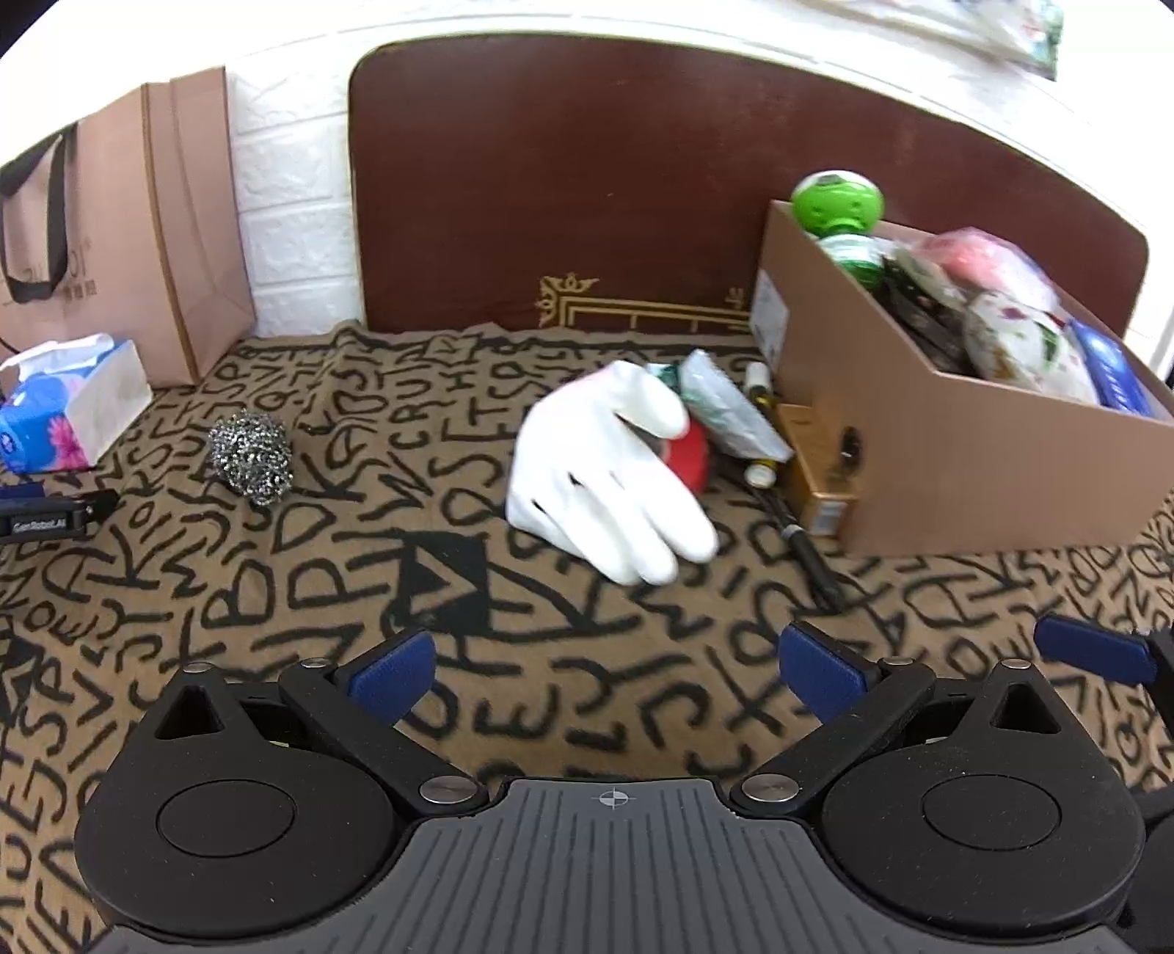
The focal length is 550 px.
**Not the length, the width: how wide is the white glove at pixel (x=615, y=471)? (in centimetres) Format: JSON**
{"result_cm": 8.0}

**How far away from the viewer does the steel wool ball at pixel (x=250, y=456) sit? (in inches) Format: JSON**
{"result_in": 9.6}

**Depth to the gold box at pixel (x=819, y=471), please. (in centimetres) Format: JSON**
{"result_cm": 27.8}

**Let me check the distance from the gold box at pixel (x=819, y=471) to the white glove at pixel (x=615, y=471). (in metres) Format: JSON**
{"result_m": 0.112}

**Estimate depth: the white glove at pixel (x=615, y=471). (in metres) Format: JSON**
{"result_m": 0.257}

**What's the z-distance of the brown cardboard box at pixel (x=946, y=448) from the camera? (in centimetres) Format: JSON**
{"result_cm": 21.9}

